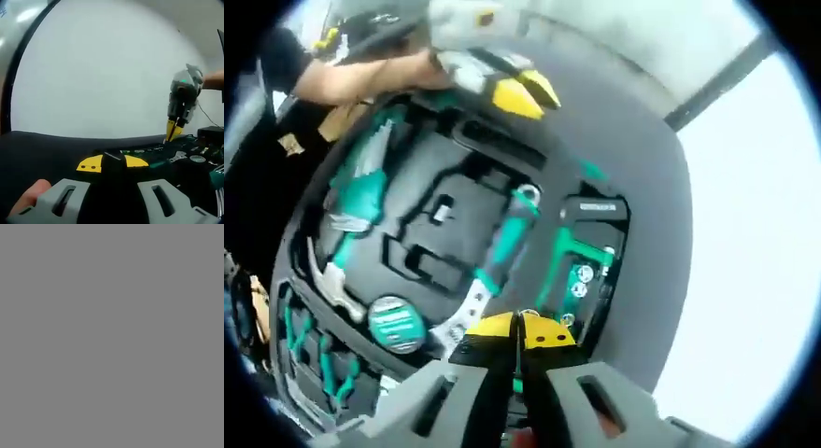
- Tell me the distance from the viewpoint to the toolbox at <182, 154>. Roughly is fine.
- About 23 cm.
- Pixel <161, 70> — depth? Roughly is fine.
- About 68 cm.
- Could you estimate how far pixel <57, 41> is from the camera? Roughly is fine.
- About 41 cm.
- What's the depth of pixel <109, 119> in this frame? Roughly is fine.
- About 55 cm.
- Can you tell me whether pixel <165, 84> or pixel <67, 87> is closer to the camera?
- Pixel <67, 87>.
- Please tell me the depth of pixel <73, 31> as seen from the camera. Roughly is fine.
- About 44 cm.
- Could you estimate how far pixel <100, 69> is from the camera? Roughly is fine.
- About 52 cm.
